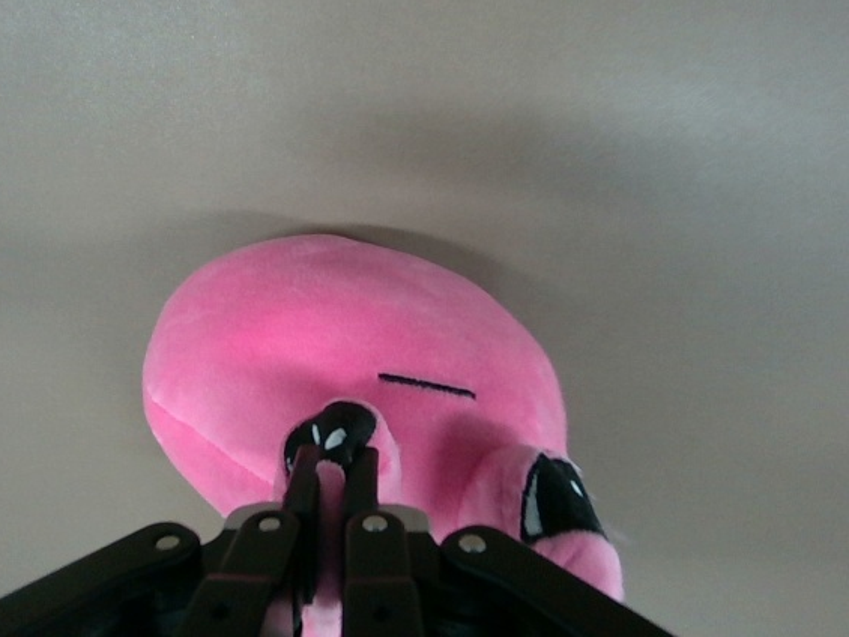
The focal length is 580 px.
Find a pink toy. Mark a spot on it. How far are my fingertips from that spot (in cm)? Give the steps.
Where the fingertips would meet: pixel (336, 503), depth ≈ 16.4 cm
Pink toy: pixel (343, 344), depth ≈ 19.2 cm
Forward = object depth - fingertip depth = 19.2 - 16.4 = 2.8 cm
Right of the fingertips ≈ 0.1 cm
Down from the fingertips ≈ -4.2 cm
Distance = sqrt(forward^2 + right^2 + down^2) = sqrt(2.8^2 + 0.1^2 + (-4.2)^2) = 5.0 cm
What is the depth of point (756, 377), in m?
0.336
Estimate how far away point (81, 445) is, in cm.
33.2
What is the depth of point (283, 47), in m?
0.269
